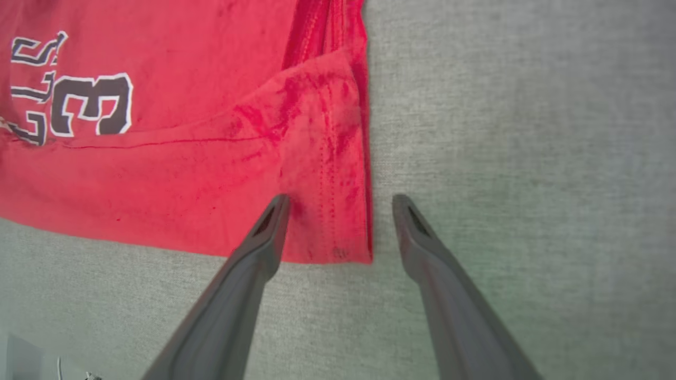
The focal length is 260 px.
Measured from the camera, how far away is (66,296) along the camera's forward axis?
181 mm

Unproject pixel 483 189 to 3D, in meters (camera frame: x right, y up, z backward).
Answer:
(0.060, -0.001, -0.104)

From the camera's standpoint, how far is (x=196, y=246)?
14.4 cm

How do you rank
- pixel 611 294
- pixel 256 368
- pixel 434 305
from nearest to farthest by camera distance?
pixel 434 305
pixel 611 294
pixel 256 368

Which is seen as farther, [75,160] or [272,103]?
[75,160]

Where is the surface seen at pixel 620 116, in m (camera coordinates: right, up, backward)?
(0.108, 0.027, -0.092)

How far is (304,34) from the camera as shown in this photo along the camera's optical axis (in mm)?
125

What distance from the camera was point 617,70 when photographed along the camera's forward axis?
93mm

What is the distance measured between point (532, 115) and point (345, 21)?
90 mm

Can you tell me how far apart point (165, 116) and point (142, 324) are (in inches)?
5.18

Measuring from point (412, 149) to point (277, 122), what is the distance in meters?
0.07

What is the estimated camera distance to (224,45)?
0.457 ft

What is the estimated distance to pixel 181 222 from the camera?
0.15 m

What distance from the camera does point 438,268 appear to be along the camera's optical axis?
0.07 meters

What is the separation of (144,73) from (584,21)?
0.731 ft

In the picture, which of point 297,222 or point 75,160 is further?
point 75,160

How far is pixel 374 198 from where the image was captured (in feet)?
0.38

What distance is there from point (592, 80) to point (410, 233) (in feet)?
0.31

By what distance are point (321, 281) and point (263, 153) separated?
0.07 m

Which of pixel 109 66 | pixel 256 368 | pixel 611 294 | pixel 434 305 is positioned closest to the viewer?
pixel 434 305

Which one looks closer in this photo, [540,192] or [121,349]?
[540,192]

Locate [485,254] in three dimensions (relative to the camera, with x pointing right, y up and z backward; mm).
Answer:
(60, -28, -104)

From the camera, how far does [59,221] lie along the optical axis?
17.4cm
